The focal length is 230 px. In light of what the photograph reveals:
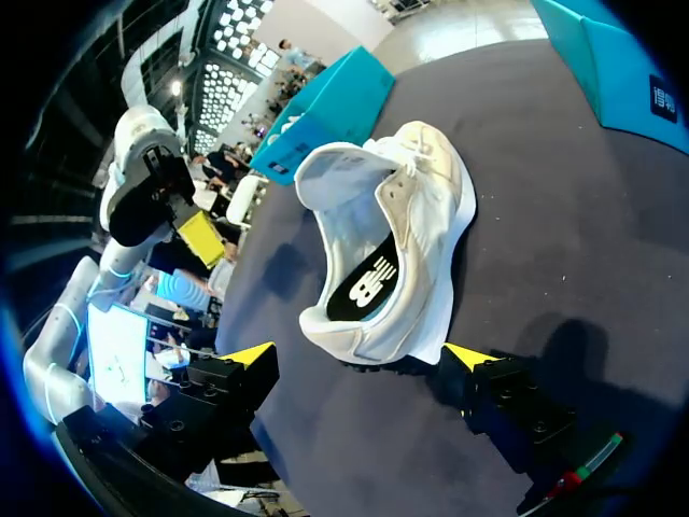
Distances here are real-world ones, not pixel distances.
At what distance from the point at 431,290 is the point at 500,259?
7.6cm

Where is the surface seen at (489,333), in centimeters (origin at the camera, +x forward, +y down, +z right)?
(16.6, 5.9, 11.2)

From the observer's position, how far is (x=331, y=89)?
12.99 inches

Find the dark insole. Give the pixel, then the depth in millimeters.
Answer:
(361, 287), 177 millimeters

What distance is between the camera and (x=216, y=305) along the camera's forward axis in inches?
121.91

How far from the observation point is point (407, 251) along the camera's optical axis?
0.148 m

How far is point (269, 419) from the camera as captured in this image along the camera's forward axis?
13.36 inches

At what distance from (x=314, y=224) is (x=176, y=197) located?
0.295 metres

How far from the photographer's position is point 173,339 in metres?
2.717

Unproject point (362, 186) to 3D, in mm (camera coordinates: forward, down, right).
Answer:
(172, -61, 2)

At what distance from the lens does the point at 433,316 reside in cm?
18.1

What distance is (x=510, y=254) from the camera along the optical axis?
0.173 meters

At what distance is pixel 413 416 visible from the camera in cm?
18.2

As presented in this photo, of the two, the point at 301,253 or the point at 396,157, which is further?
the point at 301,253

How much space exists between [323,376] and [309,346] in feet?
0.187

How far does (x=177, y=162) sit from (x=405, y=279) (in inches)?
9.26

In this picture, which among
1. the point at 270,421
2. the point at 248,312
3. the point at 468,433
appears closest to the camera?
the point at 468,433

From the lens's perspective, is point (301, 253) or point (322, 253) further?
point (301, 253)
